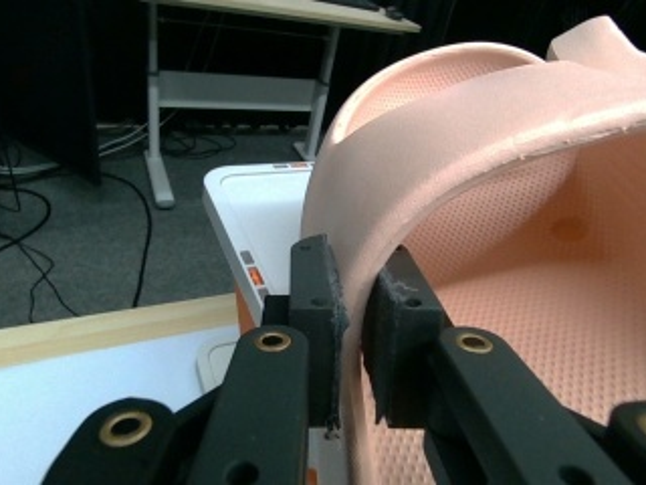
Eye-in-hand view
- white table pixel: column 1, row 425
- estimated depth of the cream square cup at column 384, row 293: Not found.
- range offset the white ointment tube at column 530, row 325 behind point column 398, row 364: Not found.
